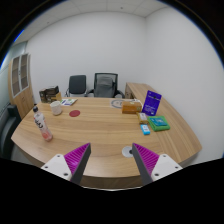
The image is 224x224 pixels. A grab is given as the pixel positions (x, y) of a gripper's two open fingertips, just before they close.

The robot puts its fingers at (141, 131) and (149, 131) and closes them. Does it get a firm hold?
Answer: Yes

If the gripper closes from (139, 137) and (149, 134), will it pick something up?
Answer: No

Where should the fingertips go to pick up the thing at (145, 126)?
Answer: [[139, 130], [149, 128]]

